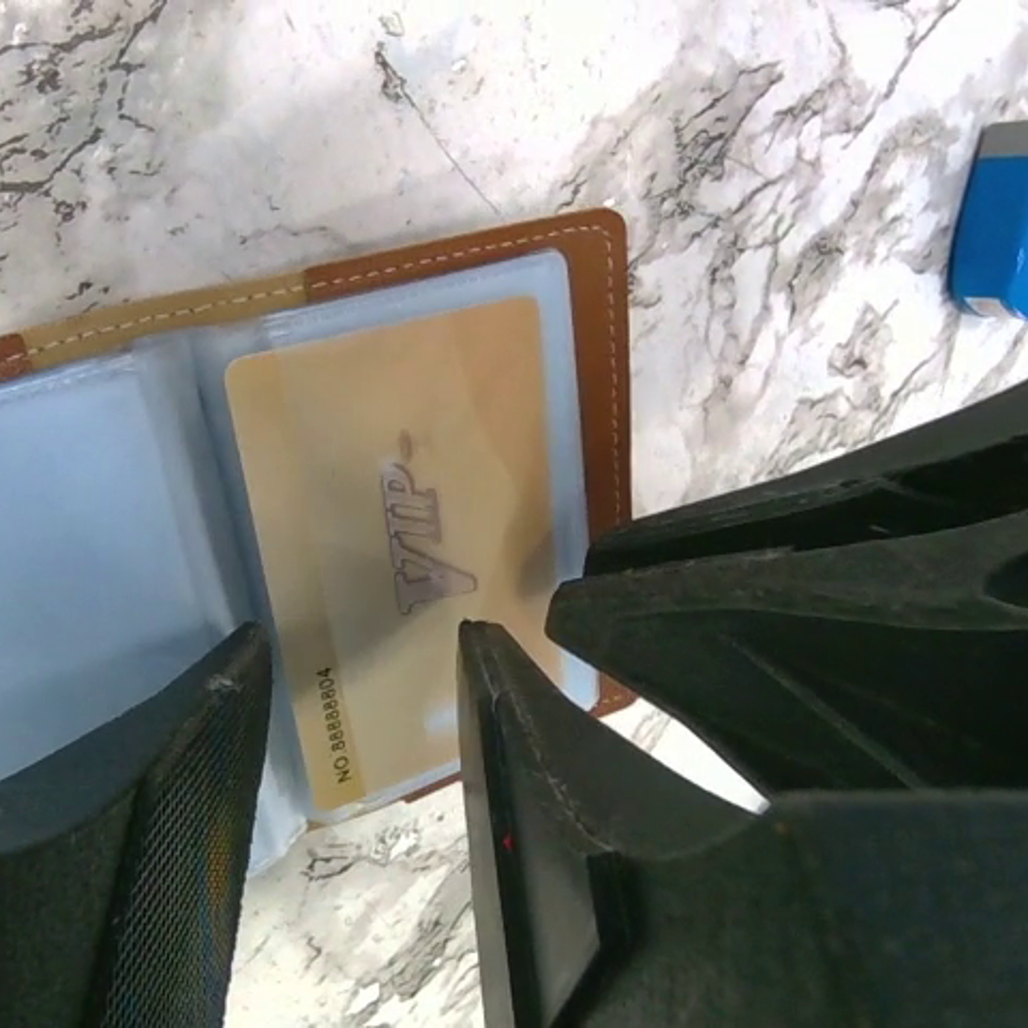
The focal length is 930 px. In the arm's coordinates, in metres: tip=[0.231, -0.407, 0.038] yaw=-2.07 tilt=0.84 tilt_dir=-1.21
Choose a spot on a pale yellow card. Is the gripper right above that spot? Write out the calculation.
Pale yellow card: pixel (384, 416)
Spot straight below the gripper: (328, 621)
Error right in the picture ≈ 0.010 m
Error up in the picture ≈ 0.035 m
Picture right, in the arm's axes = (cos(yaw), sin(yaw)) = (cos(-2.07), sin(-2.07)) = (-0.479, -0.878)
Picture up, in the arm's axes = (-sin(yaw), cos(yaw)) = (0.878, -0.479)
Move = error right * picture right + error up * picture up = 0.010 * (-0.479, -0.878) + 0.035 * (0.878, -0.479) = (0.026, -0.026) m
New position = tip + move = (0.231, -0.407) + (0.026, -0.026) = (0.257, -0.433) m
Length of the move = sqrt(0.026^2 + (-0.026)^2) = 0.037 m
Lined up (within 0.02 m)? 0.037 >= 0.02, so no
